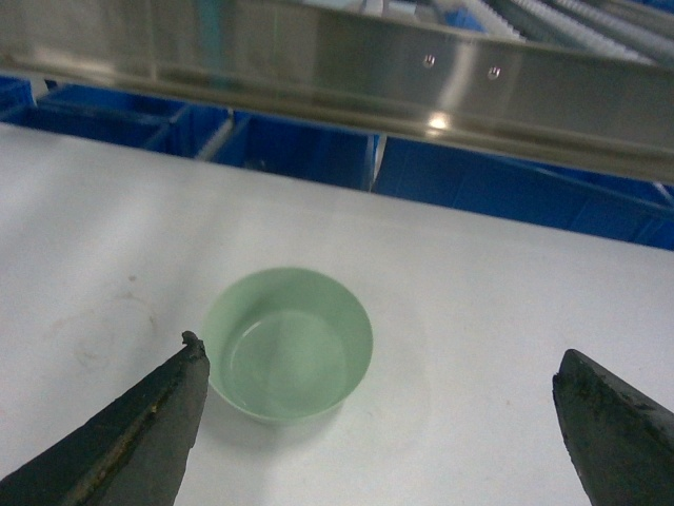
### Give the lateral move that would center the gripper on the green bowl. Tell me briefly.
Roughly 6 cm to the left for the green bowl.

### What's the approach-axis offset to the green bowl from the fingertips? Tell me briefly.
19 cm along the approach axis.

